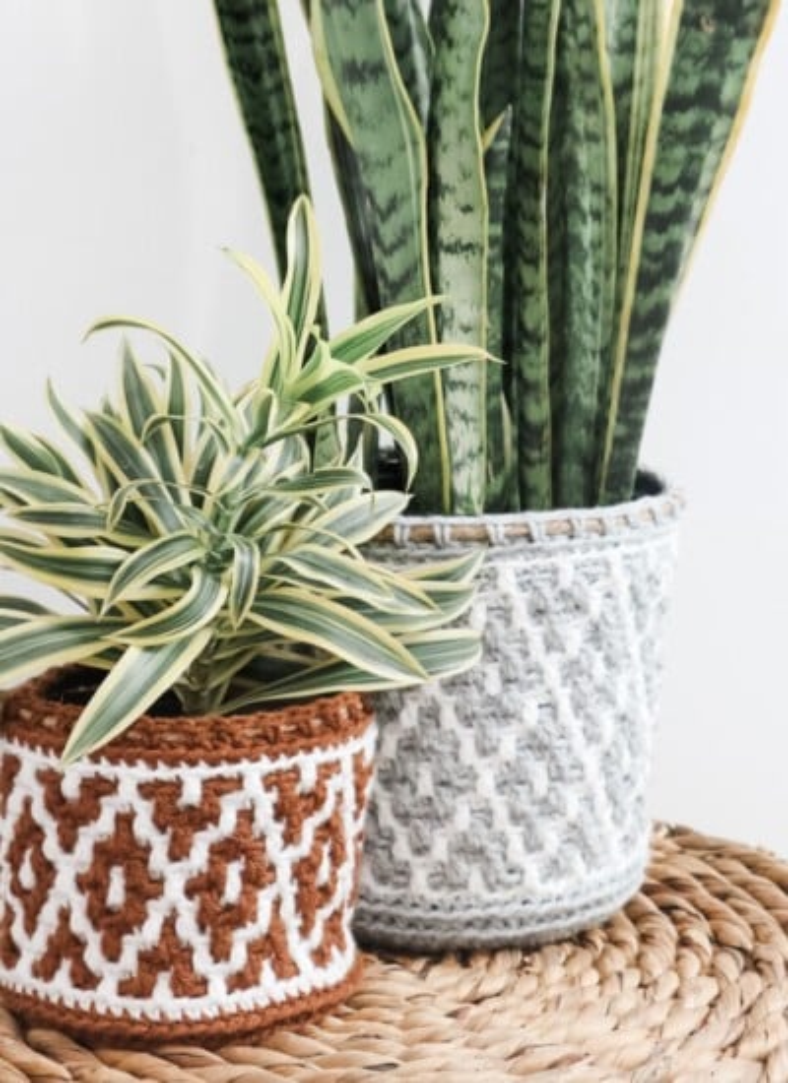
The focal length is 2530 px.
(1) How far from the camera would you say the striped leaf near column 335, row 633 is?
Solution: Approx. 47.3 in
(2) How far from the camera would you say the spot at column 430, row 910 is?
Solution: Approx. 51.4 in
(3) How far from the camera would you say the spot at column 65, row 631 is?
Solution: Approx. 46.9 in
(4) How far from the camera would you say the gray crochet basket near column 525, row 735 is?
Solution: Approx. 50.7 in
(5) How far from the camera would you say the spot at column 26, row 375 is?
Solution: Approx. 62.7 in
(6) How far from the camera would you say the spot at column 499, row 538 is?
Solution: Approx. 49.9 in
